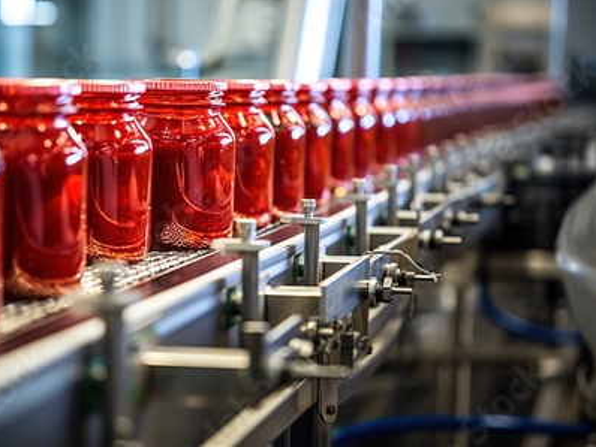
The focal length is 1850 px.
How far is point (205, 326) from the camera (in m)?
1.124
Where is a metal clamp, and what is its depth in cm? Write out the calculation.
Position in the image: (247, 265)
Opposite edges: (240, 219), (253, 320)
Size in the image = sqrt((253 - 240)**2 + (320 - 219)**2) = 102 px
True size ~ 6.3 cm
Depth = focal length * true size / size in the image = 1850 * 6.3 / 102 = 114.3 cm
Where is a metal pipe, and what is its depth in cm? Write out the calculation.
Position in the image: (310, 244)
Opposite edges: (309, 199), (312, 284)
Size in the image = sqrt((312 - 309)**2 + (284 - 199)**2) = 85 px
True size ~ 6.0 cm
Depth = focal length * true size / size in the image = 1850 * 6.0 / 85 = 130.6 cm
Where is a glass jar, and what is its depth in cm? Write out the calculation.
Position in the image: (39, 184)
Opposite edges: (32, 79), (48, 296)
Size in the image = sqrt((48 - 32)**2 + (296 - 79)**2) = 218 px
True size ~ 12.6 cm
Depth = focal length * true size / size in the image = 1850 * 12.6 / 218 = 106.9 cm
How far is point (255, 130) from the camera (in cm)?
137.8
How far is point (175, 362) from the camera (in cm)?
101.5
